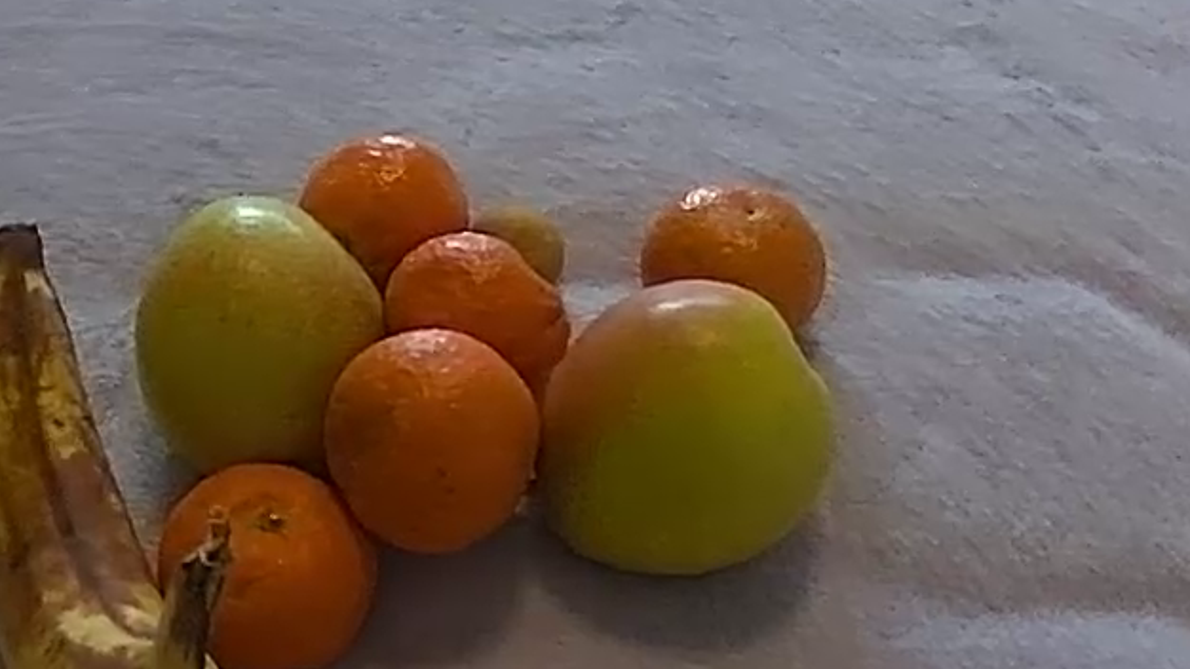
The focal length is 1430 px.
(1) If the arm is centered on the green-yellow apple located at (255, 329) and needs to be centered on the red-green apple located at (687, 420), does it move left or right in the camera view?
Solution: right
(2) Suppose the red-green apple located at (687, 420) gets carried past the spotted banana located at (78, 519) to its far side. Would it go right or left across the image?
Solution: left
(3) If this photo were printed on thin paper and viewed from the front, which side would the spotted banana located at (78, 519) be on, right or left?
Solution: left
